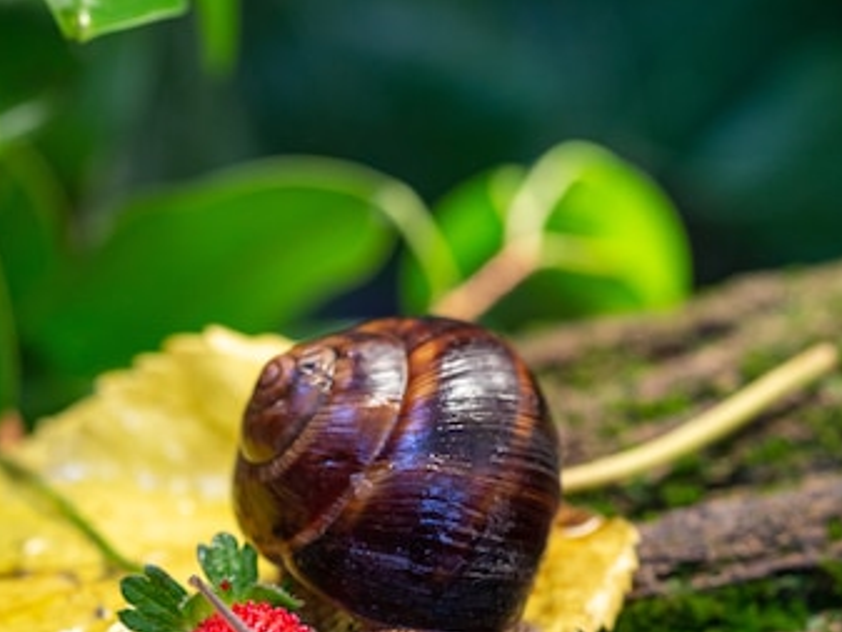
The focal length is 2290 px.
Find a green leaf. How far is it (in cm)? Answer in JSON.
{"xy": [226, 256], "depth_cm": 35.3}
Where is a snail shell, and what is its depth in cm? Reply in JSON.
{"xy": [403, 473], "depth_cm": 25.7}
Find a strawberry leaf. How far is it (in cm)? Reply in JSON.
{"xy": [188, 608], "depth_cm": 25.7}
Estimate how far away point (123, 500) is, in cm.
30.5
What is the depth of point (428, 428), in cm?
25.8
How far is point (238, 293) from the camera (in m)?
0.360
